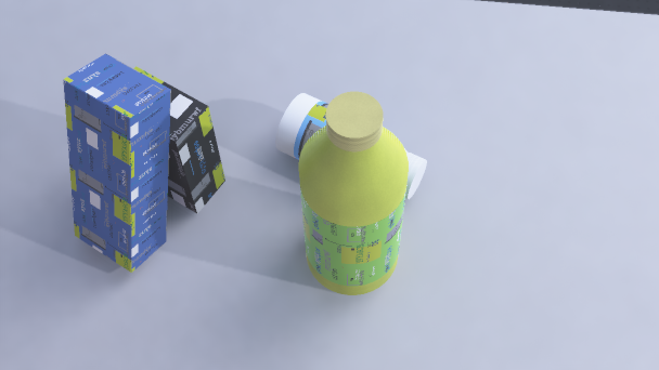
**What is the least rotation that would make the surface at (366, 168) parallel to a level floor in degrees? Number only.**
60

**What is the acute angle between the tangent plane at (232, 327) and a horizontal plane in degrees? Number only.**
0

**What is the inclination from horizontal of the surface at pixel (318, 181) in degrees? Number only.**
60

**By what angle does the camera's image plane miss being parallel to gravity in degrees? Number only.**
60

